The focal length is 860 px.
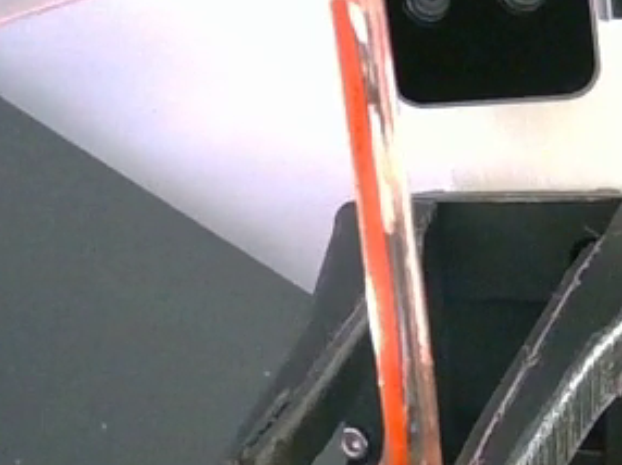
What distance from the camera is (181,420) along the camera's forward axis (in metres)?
0.521

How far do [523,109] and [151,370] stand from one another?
41.7cm

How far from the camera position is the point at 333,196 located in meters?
0.727

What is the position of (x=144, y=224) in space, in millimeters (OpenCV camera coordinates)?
(-121, -4, 648)

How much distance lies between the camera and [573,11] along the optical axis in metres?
0.146

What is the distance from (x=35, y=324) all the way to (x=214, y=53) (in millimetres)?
274

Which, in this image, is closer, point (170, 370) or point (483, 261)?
point (483, 261)

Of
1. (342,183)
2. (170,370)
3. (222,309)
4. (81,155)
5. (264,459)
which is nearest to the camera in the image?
(264,459)

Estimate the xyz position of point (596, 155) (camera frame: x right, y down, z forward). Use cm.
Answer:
(5.5, -1.5, 16.3)

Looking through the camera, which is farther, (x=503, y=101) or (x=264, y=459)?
(x=503, y=101)

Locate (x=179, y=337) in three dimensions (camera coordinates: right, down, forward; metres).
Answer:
(-0.087, 0.071, 0.576)

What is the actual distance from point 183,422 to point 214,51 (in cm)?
30.6

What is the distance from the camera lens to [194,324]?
0.594 m

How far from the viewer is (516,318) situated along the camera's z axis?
0.159 m

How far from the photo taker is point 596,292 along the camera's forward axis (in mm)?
121

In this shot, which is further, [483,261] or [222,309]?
[222,309]

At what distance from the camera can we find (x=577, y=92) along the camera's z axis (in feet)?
0.501

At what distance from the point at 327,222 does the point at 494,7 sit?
1.938ft

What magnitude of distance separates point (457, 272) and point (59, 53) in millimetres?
613

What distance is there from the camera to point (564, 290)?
125 millimetres

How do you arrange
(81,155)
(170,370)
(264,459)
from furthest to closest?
1. (81,155)
2. (170,370)
3. (264,459)

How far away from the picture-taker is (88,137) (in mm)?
745

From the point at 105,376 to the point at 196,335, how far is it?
84mm
